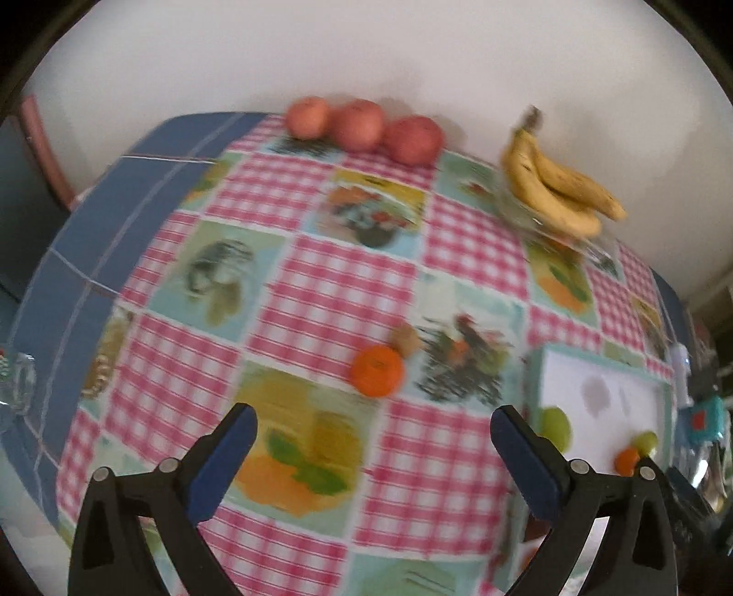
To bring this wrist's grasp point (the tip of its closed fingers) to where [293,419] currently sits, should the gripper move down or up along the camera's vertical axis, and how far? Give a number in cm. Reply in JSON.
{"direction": "down", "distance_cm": 3.8}

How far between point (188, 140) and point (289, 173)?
246 millimetres

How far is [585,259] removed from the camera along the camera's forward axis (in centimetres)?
32.7

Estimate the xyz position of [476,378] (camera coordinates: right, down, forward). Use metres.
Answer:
(0.092, 0.048, 0.231)

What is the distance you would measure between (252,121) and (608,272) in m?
0.639

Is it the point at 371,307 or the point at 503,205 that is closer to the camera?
the point at 371,307

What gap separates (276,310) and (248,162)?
0.746 feet

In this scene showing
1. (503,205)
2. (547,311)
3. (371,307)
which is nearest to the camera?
(371,307)

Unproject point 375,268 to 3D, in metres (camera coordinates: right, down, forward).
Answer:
(0.004, -0.050, 0.258)

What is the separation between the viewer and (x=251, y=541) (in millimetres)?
151

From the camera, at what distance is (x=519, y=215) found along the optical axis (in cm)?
27.3

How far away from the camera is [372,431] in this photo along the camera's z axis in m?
0.203

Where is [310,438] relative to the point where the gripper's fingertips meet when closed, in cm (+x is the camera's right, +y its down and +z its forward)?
(-4.5, 5.2, 6.4)

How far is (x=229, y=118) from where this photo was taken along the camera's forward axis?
1.181ft

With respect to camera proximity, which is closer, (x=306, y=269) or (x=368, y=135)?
(x=306, y=269)

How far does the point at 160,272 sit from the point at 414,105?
0.409 metres

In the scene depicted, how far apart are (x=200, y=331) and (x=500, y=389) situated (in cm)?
27.0

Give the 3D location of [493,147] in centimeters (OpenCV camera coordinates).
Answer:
(19.2, -27.6, 35.2)

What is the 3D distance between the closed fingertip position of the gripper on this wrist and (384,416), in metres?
0.088

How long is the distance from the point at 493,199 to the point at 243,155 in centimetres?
35.1

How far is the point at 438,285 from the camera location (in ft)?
0.849

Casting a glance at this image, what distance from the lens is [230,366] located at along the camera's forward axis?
0.676 feet

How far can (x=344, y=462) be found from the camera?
0.191 meters

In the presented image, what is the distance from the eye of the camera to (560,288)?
0.283m

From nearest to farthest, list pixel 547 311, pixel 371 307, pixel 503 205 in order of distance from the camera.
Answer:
pixel 371 307
pixel 547 311
pixel 503 205

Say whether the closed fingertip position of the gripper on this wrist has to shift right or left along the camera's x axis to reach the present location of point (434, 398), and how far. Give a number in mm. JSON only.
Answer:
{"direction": "right", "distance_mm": 51}

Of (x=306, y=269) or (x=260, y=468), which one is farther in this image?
(x=306, y=269)
